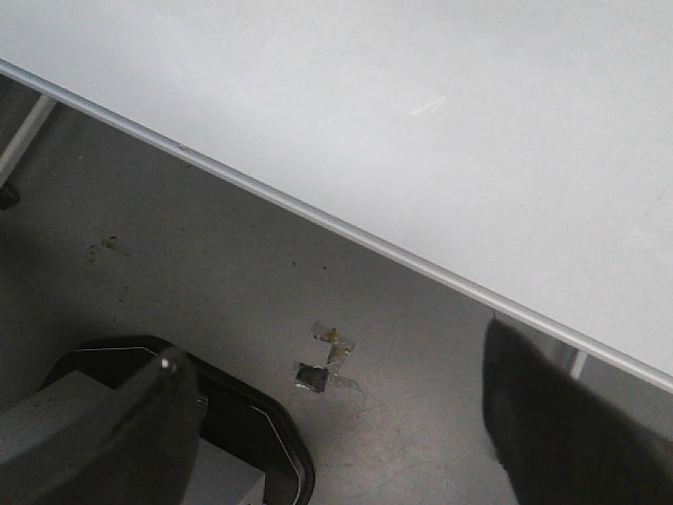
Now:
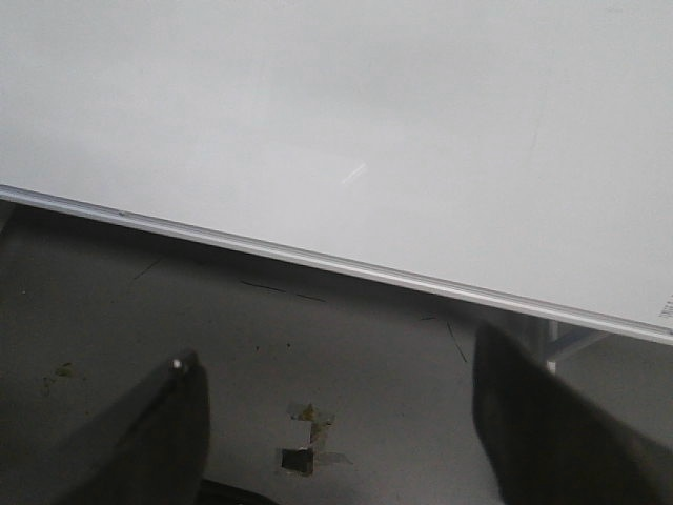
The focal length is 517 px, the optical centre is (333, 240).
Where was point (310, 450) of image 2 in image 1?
[326, 370]
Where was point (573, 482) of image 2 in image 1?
on the gripper
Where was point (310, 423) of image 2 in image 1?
[331, 345]
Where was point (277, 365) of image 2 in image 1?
[310, 284]
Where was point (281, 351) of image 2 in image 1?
[316, 272]
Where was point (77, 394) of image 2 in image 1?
[119, 267]
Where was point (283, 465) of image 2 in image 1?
[298, 377]
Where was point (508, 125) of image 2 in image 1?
[637, 169]
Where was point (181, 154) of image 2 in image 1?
[253, 105]
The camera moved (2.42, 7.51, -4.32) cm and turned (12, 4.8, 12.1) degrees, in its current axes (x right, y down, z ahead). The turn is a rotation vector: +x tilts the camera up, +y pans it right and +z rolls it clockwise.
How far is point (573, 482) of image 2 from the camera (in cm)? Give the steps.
Match in image 1: it moves with the camera, so can't triangulate
Depth by eye ≈ 6.3 cm
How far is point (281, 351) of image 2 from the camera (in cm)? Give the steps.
Match in image 1: (316, 272)
Lens distortion: small
With the camera's turn undone = (316, 272) rotated by (-12, -4.8, -12.1) degrees = (290, 391)
Disparity in y = 391 - 351 = 40 px
Pixels from centre = 391 - 240 = 151 px
Depth = (focal length * move down - pixels from centre * move ahead) / disparity = (517 * 7.51 - 151 * (-4.32)) / 40 = (3882.67 - (-652.32)) / 40 = 4534.99 / 40 = 113.4 cm
